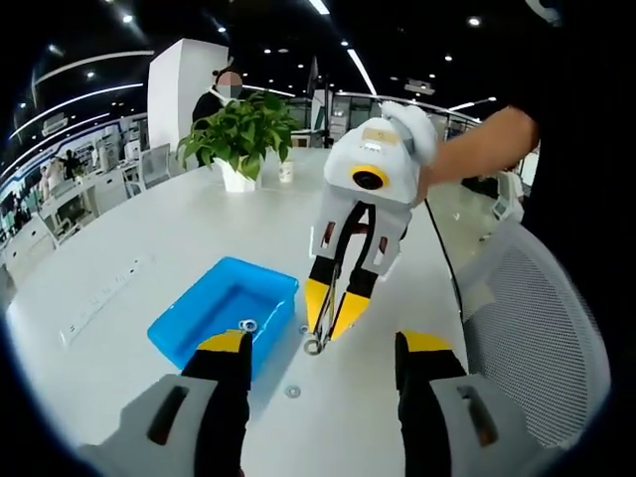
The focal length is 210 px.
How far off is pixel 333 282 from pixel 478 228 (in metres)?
3.060

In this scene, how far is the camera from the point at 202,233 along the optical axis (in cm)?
43.3

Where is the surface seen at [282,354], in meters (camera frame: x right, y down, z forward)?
(-0.046, 0.135, 0.216)

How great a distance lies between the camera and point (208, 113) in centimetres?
118.4

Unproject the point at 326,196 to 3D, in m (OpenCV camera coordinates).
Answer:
(0.004, -0.040, 0.195)

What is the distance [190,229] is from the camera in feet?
1.455

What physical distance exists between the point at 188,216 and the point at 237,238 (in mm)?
222

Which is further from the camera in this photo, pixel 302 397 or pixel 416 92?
pixel 416 92

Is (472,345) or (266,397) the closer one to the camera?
(266,397)

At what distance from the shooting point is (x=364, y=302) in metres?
0.164

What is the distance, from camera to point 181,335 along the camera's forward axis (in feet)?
0.655

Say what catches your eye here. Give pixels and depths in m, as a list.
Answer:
- washer (293, 393): 0.174 m

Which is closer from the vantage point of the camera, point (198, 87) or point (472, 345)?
point (472, 345)

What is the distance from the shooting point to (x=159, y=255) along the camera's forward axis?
34.5 cm

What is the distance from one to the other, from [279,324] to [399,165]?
208 millimetres

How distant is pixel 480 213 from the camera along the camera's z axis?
283.3 cm

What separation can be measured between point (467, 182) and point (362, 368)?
523.1cm

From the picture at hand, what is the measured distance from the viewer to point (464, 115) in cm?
402.5
